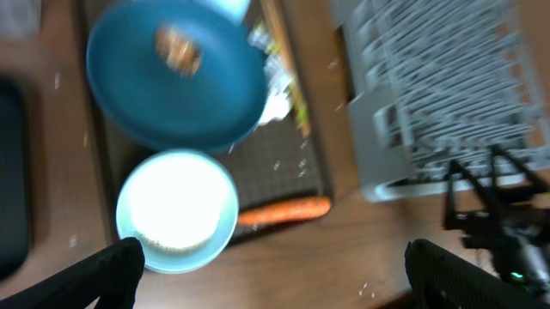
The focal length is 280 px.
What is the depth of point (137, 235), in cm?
29.1
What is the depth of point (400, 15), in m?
0.57
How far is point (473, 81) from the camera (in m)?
0.63
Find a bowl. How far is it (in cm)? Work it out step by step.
Location: (165, 262)
Endpoints: (139, 165), (218, 254)
Size in pixels = sqrt((218 - 139)^2 + (254 - 165)^2) = 119 px
True size: about 12.2 cm
Distance from the camera = focal length * true size / size in pixels = 280 * 12.2 / 119 = 28.7 cm
